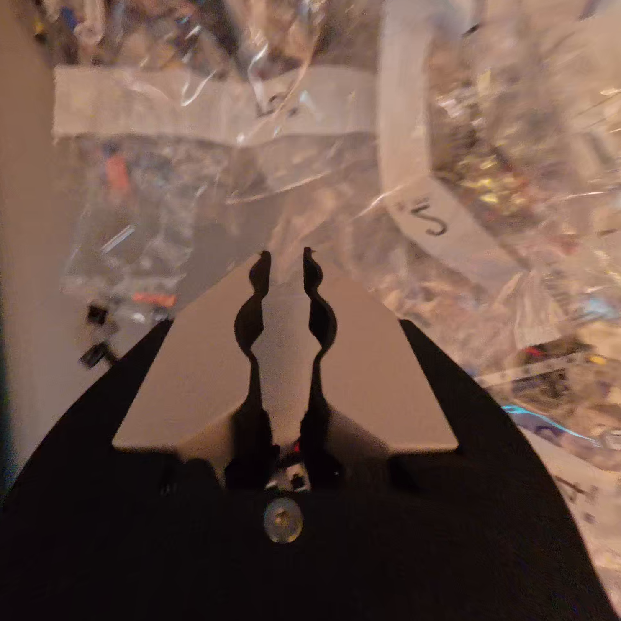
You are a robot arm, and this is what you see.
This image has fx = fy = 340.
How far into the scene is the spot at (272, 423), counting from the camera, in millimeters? About 220 mm.
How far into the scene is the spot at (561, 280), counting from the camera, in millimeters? About 223 mm.
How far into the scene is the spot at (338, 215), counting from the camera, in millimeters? About 222 mm.
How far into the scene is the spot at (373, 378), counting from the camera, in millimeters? About 79 mm.
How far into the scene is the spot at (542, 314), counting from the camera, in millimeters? About 228 mm.
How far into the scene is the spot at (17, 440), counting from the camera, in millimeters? About 193 mm.
